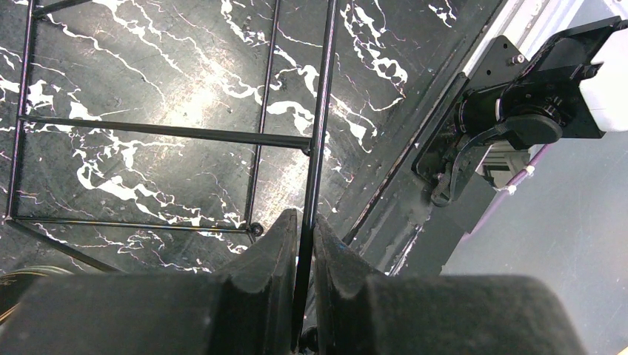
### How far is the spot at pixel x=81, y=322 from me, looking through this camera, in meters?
0.030 meters

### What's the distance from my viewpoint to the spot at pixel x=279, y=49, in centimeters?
31.3 centimeters

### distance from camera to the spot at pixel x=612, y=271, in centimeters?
46.3 centimeters

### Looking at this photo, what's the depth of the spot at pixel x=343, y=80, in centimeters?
33.4 centimeters

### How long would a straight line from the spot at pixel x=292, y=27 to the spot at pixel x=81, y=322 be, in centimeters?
33.0 centimeters

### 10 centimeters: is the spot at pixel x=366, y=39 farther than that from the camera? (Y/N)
Y

